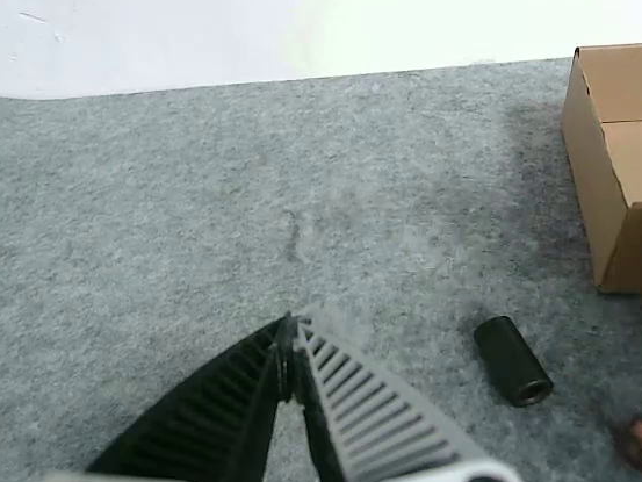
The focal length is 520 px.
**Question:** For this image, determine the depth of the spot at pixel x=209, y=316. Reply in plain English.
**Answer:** The spot at pixel x=209, y=316 sits about 264 mm away.

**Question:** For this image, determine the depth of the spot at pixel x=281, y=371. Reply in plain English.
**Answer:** The spot at pixel x=281, y=371 sits about 118 mm away.

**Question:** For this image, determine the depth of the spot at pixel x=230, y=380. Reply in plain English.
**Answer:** The spot at pixel x=230, y=380 sits about 106 mm away.

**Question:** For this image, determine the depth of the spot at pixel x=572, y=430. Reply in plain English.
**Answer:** The spot at pixel x=572, y=430 sits about 193 mm away.

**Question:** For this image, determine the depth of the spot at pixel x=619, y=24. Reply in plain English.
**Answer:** The spot at pixel x=619, y=24 sits about 385 mm away.

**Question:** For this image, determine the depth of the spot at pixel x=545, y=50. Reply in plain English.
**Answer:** The spot at pixel x=545, y=50 sits about 404 mm away.

